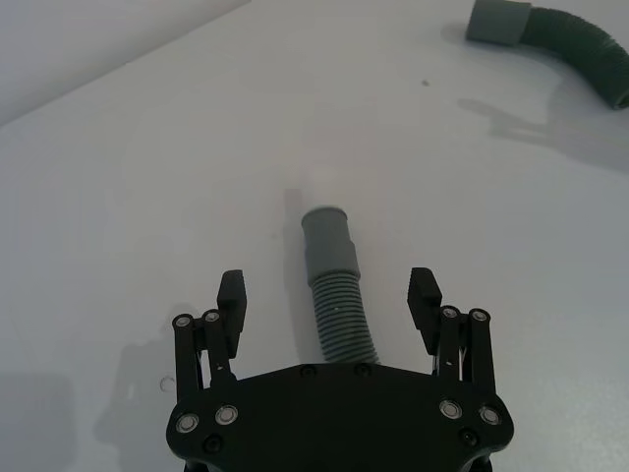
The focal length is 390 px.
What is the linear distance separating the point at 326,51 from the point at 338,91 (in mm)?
45

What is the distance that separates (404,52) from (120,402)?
0.32 meters

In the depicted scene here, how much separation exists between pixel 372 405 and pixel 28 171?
233 millimetres

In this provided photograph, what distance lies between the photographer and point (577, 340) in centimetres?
20.9

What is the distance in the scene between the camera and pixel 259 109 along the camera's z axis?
0.887 ft

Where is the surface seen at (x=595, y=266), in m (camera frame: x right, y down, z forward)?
(0.171, 0.018, 0.233)

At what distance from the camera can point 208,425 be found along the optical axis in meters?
0.09

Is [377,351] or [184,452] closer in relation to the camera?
[184,452]

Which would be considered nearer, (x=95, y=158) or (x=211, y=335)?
(x=211, y=335)

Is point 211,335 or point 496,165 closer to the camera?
point 211,335

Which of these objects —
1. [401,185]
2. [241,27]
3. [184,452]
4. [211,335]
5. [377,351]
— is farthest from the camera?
[241,27]

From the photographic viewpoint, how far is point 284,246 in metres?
0.22

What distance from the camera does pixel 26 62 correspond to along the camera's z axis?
25.7 centimetres

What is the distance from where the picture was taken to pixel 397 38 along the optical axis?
0.33 m

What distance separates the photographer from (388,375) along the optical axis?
0.10 m

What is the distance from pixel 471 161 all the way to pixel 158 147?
0.21 metres

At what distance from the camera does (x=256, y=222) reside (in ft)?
0.75

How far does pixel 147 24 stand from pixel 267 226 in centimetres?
20.1

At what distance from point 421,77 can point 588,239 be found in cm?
16.9

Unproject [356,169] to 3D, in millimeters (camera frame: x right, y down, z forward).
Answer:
(28, -45, 255)

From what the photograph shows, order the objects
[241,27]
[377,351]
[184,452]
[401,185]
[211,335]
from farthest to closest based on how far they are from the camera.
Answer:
1. [241,27]
2. [401,185]
3. [377,351]
4. [211,335]
5. [184,452]

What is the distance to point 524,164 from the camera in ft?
0.88

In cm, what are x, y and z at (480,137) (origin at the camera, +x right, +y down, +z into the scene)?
(12.1, -7.3, 27.9)
